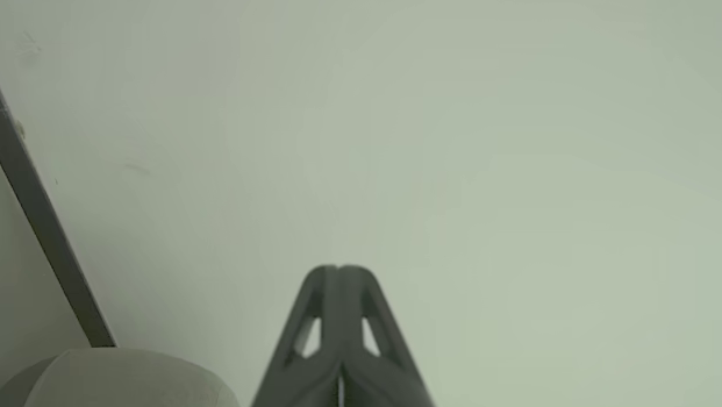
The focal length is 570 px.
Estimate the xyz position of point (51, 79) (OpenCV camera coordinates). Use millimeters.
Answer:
(-413, -165, 752)

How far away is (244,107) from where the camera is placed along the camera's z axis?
0.78m

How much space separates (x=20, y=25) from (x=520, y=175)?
69.8 cm

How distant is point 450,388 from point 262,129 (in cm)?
58.2

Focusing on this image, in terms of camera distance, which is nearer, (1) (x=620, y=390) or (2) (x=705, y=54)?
(2) (x=705, y=54)

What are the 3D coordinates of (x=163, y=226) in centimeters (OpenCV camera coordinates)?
(-30.4, 3.6, 86.2)

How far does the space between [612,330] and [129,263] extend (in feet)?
2.66

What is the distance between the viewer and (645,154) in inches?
31.79

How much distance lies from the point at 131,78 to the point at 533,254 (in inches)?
25.07

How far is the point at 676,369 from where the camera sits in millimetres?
994

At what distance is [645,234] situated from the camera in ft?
2.84

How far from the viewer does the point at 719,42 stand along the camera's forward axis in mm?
737

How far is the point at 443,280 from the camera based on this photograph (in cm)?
91.0

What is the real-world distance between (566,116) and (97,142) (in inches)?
25.75

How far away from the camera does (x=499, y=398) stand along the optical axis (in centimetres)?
103.3

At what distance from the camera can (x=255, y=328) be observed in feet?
3.15

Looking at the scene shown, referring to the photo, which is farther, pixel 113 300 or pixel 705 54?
pixel 113 300

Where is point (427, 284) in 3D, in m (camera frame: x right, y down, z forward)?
(0.107, 0.132, 0.912)

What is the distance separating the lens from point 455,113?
30.86 inches

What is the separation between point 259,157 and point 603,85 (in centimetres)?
47.8
